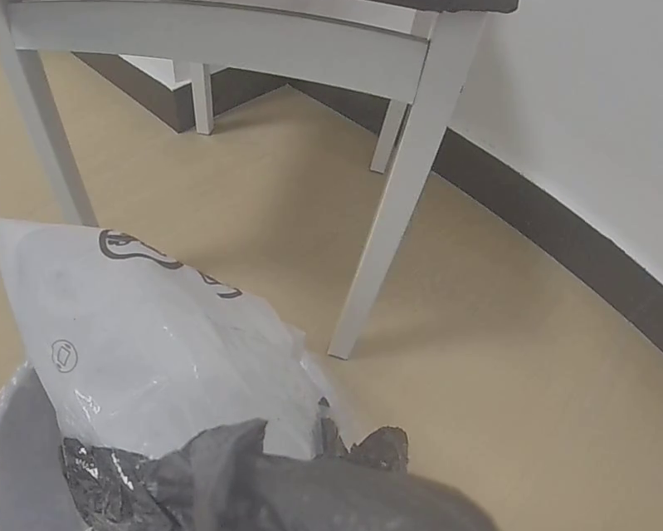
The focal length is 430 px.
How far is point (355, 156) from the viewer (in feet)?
2.600

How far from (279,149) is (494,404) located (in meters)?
0.546

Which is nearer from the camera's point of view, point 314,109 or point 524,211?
point 524,211

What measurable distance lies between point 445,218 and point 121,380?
27.23 inches

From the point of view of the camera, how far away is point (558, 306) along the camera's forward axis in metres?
0.658

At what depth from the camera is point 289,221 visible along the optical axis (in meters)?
0.668

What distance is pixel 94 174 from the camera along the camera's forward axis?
2.214 ft

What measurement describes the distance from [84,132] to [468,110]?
704 millimetres

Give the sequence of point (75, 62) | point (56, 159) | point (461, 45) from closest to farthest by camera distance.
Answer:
point (461, 45) < point (56, 159) < point (75, 62)

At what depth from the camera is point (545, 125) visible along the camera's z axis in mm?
625

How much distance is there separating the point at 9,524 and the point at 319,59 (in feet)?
1.128

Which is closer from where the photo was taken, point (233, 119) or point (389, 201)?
point (389, 201)

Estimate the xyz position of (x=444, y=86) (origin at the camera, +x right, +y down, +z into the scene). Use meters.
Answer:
(0.072, -0.110, 0.261)

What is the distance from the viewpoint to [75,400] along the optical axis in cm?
8.6

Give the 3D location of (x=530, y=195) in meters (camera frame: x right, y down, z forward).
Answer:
(0.328, -0.116, 0.696)

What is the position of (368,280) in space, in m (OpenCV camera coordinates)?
(0.036, 0.014, 0.417)

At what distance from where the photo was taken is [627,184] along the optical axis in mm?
579

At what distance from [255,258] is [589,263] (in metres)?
0.539

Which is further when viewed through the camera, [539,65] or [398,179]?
[539,65]

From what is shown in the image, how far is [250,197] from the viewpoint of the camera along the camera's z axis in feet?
2.253

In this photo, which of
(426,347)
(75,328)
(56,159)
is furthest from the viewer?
(426,347)

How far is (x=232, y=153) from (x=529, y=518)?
2.338 feet

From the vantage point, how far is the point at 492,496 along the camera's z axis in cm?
46.4
